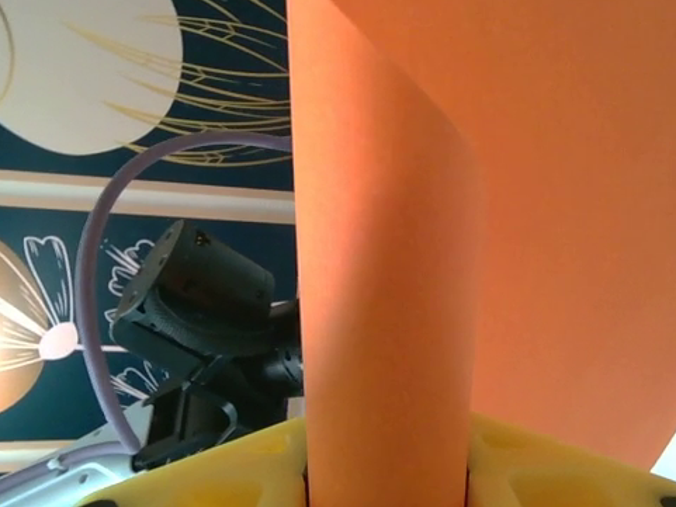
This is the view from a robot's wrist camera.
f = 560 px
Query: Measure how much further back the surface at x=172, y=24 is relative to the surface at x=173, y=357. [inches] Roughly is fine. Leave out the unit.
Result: 14
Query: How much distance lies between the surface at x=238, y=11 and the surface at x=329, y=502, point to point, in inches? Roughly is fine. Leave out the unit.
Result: 27
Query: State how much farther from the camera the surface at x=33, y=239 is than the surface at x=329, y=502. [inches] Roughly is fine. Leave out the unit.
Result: 24
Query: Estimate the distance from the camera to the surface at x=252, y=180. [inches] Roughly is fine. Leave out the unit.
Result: 28
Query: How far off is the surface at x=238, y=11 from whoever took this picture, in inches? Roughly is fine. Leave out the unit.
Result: 26
